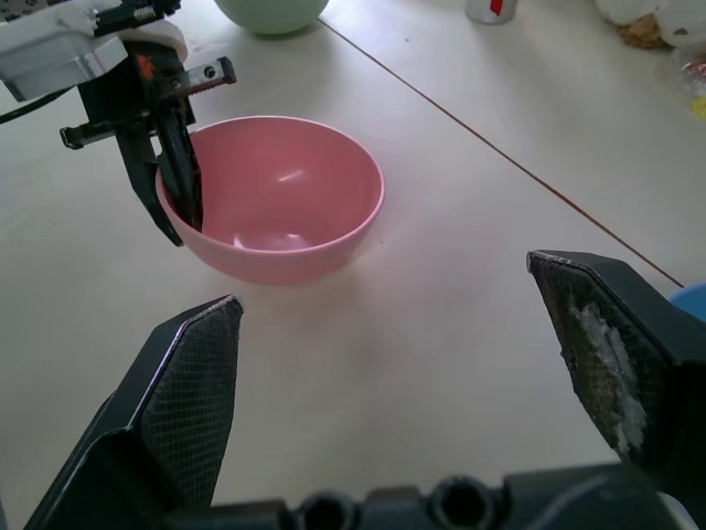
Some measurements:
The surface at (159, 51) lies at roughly 8 inches from the camera.
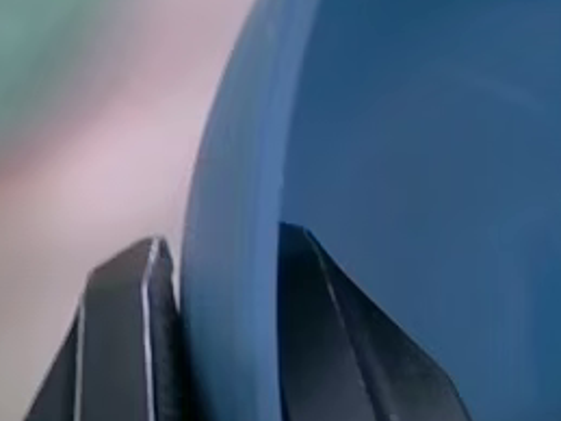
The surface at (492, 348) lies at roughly 6 inches from the camera.
